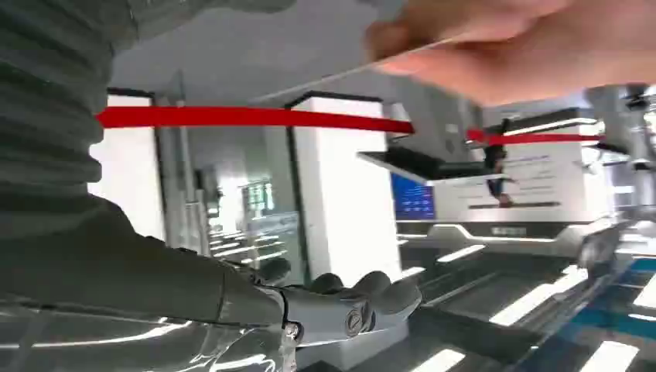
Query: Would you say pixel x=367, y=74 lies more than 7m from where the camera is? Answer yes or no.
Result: no
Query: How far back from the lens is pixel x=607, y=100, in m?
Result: 2.32m
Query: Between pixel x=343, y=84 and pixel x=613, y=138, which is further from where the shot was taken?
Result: pixel x=343, y=84
